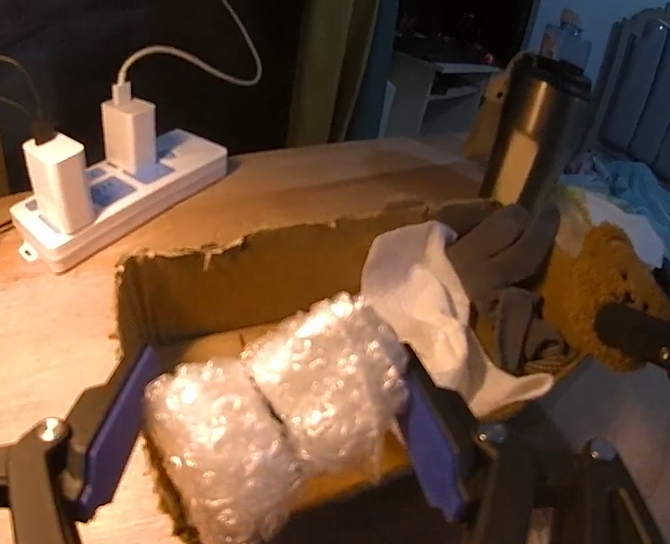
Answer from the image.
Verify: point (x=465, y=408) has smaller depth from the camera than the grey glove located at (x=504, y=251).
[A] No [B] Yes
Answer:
[B] Yes
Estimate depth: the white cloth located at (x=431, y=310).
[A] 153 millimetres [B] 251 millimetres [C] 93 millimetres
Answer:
[B] 251 millimetres
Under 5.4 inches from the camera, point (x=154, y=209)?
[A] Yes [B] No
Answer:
[B] No
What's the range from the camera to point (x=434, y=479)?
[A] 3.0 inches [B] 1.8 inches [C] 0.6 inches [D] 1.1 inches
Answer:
[A] 3.0 inches
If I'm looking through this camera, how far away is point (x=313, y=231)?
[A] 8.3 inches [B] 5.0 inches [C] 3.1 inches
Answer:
[A] 8.3 inches
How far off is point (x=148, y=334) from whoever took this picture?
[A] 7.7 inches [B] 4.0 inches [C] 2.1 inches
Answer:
[A] 7.7 inches
